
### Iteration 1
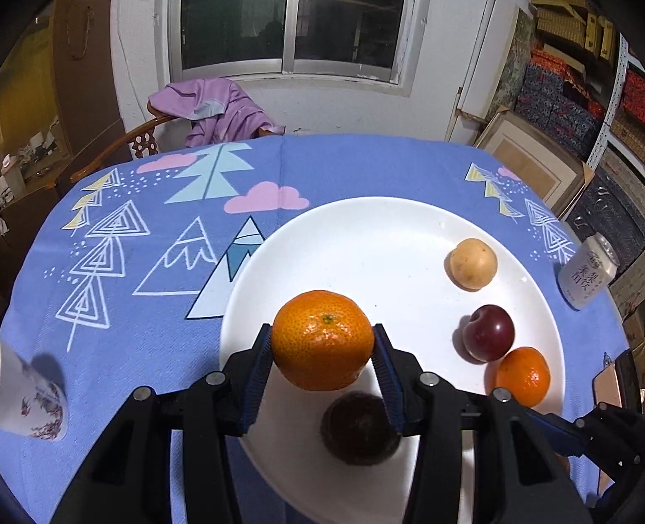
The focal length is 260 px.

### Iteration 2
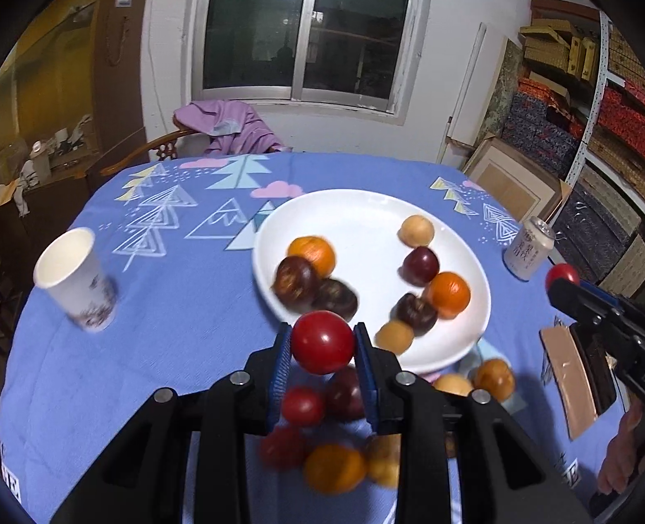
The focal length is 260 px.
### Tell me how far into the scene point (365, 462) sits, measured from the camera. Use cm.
Roughly 12.2 centimetres.

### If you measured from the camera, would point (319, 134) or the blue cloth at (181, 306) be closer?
The blue cloth at (181, 306), by the look of it.

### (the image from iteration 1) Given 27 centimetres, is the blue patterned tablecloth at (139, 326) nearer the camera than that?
yes

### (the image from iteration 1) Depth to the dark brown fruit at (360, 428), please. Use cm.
I'd estimate 10.3 centimetres.

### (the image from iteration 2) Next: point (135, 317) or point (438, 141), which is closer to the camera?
Point (135, 317), by the look of it.

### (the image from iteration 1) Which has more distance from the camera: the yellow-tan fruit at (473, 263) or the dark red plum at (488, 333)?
The yellow-tan fruit is further away.

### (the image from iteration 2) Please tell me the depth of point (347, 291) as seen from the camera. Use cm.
About 21.8 centimetres.

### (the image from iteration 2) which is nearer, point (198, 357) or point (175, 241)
Closer: point (198, 357)

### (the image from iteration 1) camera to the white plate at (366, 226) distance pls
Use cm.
Depth: 21.1 centimetres.

